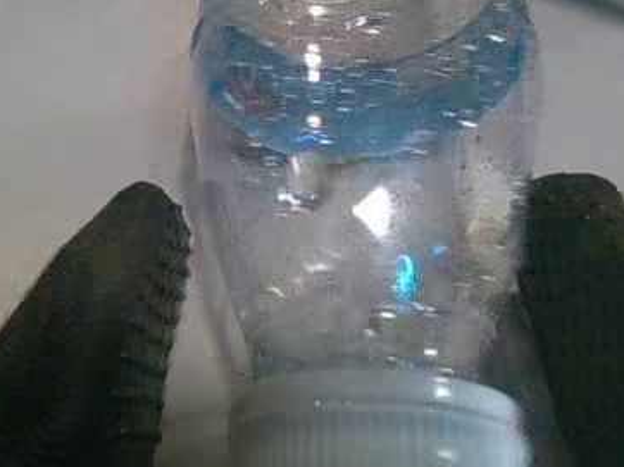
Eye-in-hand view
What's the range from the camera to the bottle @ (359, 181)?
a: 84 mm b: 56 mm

a

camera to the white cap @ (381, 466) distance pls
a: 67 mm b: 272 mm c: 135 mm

a

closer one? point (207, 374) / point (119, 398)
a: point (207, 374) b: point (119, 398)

b

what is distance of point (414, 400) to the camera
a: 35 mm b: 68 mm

b

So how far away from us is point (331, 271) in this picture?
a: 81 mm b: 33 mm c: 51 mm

a

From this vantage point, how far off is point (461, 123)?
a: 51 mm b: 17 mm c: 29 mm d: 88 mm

d

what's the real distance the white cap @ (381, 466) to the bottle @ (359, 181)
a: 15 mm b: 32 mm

b

